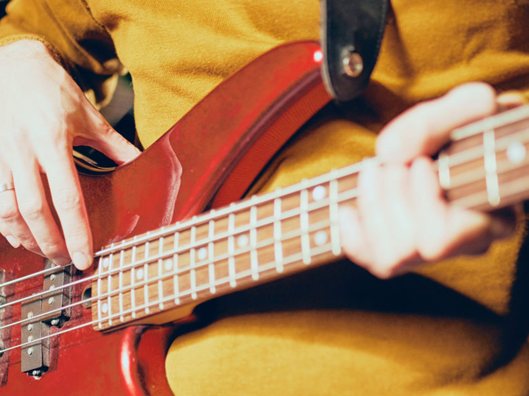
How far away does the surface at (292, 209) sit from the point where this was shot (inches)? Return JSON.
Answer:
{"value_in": 19.4}
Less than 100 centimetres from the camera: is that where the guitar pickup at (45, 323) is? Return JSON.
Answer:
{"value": true}
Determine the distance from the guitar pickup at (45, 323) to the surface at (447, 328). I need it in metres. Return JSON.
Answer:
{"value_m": 0.307}
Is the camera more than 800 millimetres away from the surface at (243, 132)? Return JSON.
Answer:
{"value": false}
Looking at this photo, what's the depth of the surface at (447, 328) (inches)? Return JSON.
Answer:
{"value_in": 20.8}
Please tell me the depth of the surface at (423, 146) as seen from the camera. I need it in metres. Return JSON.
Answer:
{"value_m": 0.432}
